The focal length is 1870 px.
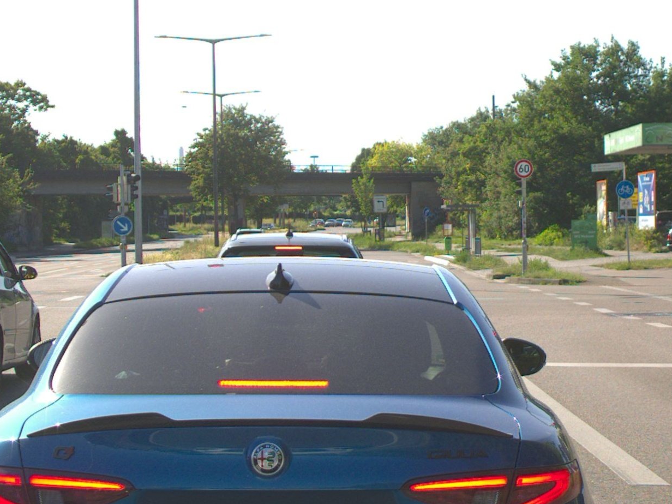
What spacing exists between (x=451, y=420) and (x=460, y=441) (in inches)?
13.7

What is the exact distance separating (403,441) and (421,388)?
0.53 metres

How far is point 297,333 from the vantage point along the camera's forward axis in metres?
5.11

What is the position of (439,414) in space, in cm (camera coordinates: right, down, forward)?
(27, 43, 492)

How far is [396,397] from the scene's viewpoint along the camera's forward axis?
4.67m

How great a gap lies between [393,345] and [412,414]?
0.27 metres

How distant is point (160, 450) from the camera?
4.58 metres

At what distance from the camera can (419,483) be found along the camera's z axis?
4.55 meters

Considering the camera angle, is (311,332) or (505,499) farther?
(311,332)

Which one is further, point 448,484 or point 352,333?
point 352,333

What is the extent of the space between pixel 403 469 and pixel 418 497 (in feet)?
0.26

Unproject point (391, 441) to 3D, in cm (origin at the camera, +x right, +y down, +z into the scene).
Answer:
(13, 45, 448)

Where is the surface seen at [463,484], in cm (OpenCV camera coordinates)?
(31, 57, 458)

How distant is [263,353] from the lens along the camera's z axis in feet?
15.2

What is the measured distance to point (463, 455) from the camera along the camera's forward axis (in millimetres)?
4581

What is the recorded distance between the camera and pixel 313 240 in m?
15.6

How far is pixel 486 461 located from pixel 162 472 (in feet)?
2.63

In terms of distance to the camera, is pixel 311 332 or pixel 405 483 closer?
pixel 405 483

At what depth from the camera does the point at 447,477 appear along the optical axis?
4.57 metres

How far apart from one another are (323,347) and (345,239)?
11456 millimetres

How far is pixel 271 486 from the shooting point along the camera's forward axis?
4528 millimetres
